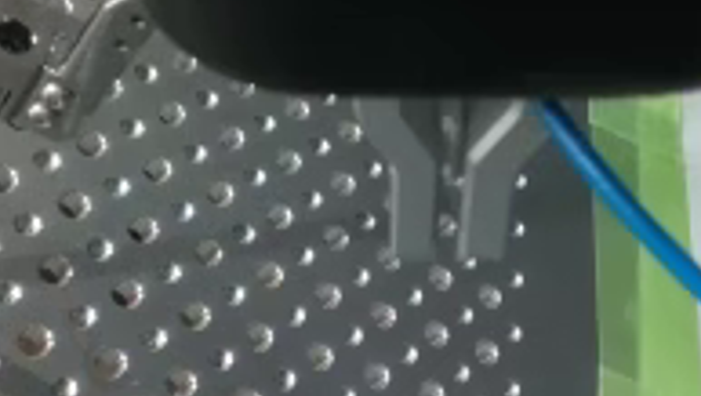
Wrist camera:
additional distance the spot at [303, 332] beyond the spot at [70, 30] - 15 cm
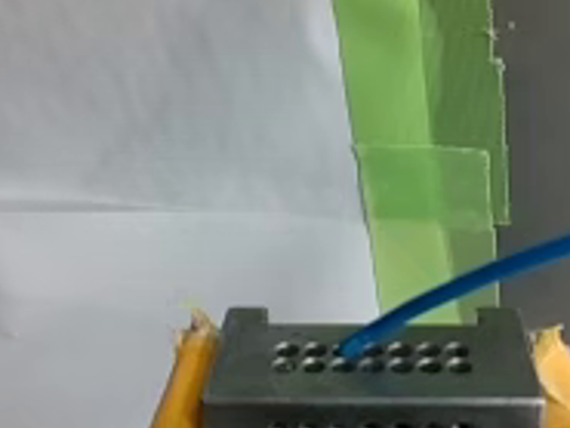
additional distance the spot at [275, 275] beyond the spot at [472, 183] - 5 cm
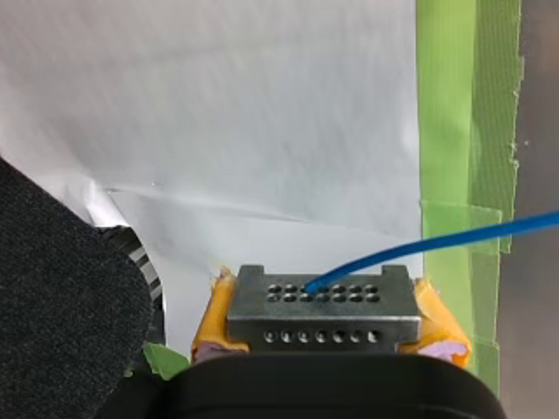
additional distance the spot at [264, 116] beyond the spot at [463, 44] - 9 cm
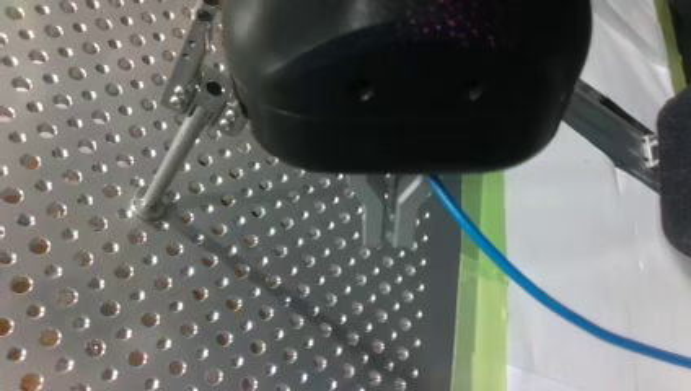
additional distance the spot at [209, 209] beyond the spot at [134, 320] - 4 cm
